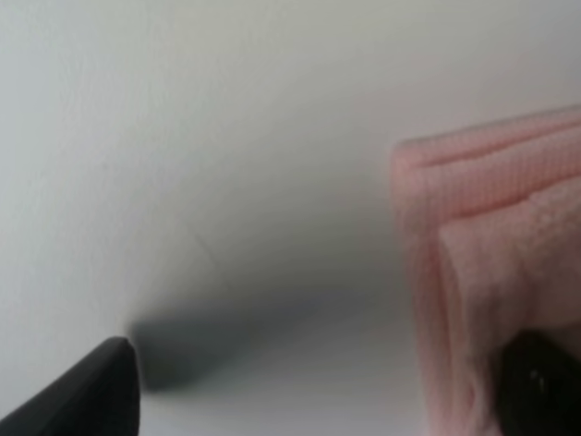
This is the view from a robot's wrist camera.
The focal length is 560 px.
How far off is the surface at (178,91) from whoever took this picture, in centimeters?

9.9cm

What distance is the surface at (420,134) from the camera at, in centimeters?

10.0cm

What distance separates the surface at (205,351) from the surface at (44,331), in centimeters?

3.4cm

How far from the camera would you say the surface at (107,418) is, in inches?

3.7in

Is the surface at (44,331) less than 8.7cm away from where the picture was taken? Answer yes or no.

no

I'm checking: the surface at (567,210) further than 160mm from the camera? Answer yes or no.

no

